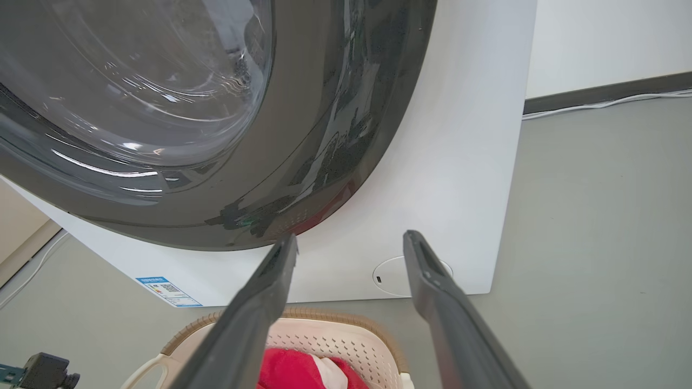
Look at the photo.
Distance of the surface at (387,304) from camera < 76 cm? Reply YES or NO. YES
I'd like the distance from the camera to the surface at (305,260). 33.8 cm
